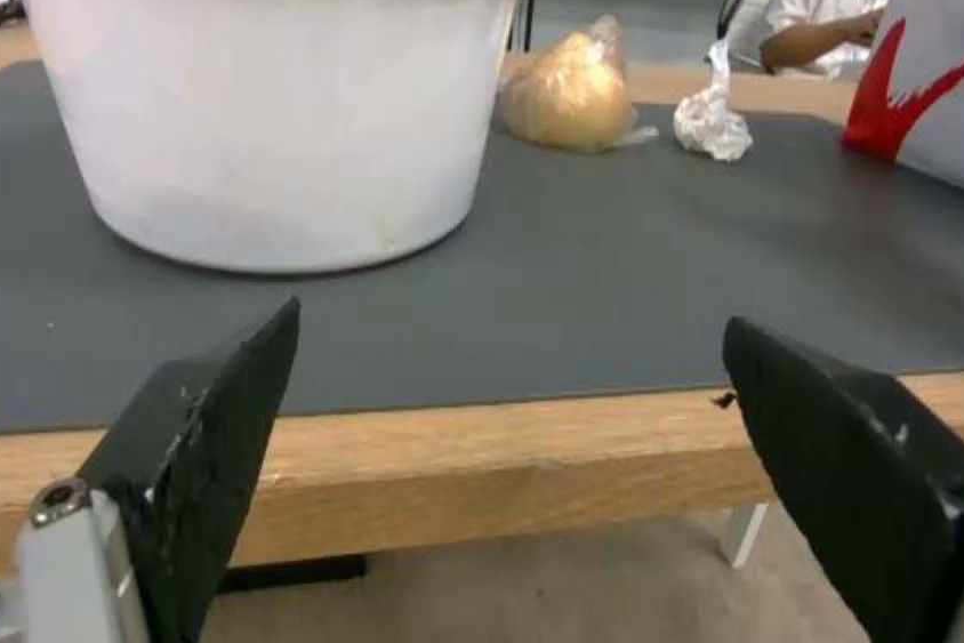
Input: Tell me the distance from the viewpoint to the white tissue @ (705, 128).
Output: Around 42.6 cm
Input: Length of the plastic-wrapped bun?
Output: Around 9.1 cm
